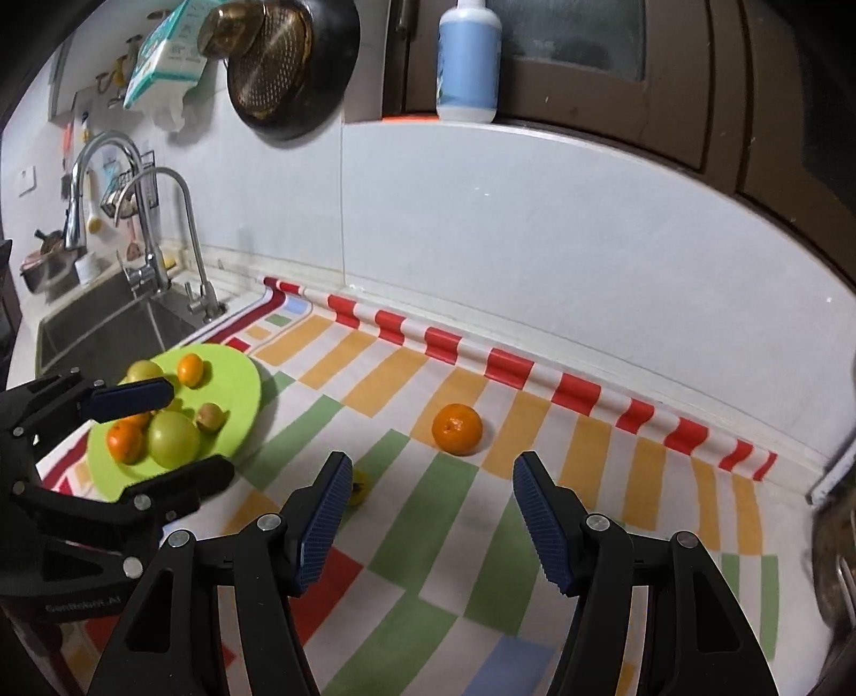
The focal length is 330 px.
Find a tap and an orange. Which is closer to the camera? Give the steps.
Tap: at (206, 303), depth ≈ 41.9 cm
Orange: at (456, 429), depth ≈ 25.1 cm
Compare the depths: 25.1 < 41.9
Answer: orange
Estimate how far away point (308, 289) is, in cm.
40.1
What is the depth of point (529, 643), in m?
0.15
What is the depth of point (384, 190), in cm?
30.7
